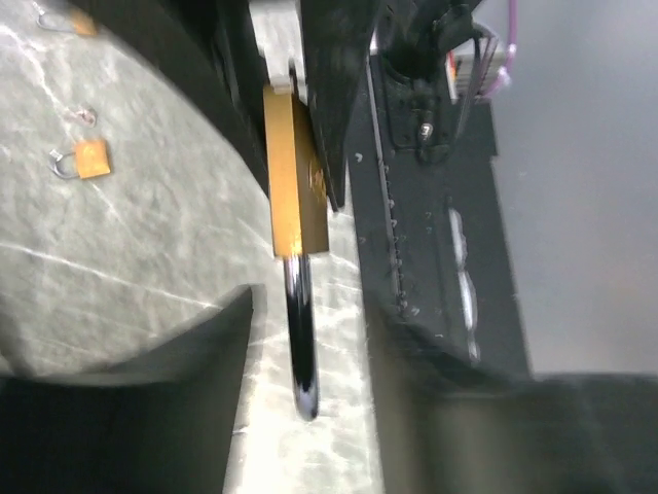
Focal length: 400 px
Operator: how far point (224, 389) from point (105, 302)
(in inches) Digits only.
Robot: 13.7
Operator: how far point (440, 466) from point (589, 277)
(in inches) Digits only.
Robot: 16.8
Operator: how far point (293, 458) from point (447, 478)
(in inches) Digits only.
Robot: 14.1
